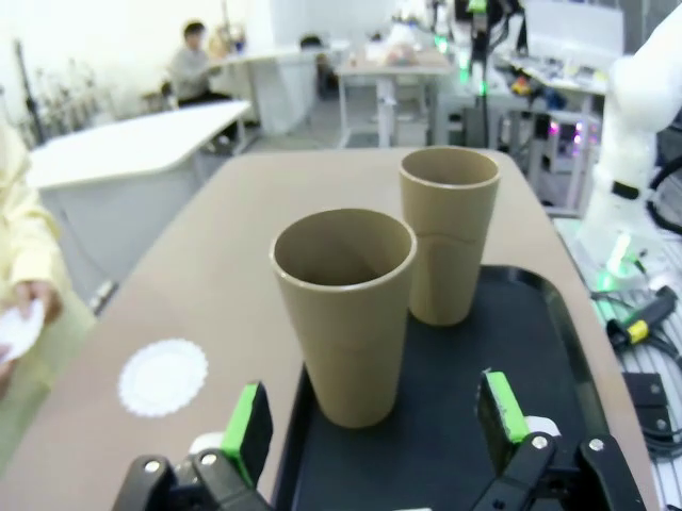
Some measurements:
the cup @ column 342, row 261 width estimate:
7.4 cm.
